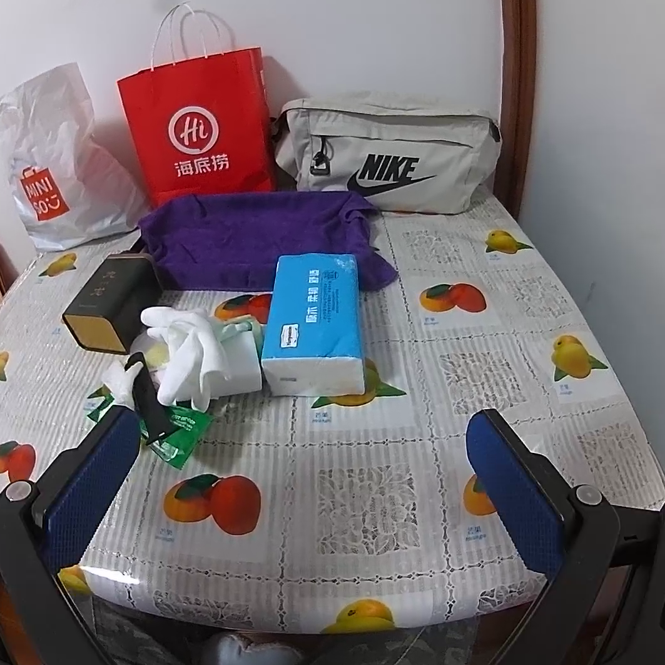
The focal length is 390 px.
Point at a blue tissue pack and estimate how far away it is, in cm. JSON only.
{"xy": [311, 355], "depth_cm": 32.5}
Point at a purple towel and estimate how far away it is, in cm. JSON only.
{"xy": [224, 242], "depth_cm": 57.5}
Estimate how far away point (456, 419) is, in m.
0.317
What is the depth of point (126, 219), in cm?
63.0
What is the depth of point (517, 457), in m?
0.079
